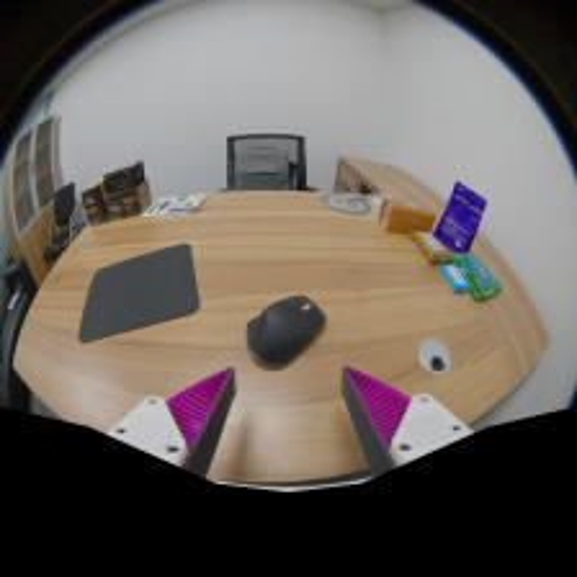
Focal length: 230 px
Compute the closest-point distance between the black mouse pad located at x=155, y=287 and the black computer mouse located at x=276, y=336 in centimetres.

about 9.5 centimetres

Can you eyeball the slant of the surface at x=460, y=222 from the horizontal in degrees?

about 81°

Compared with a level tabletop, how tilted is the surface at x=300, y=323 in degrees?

about 36°

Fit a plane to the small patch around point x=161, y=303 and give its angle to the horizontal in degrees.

about 1°

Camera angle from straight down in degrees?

about 45°

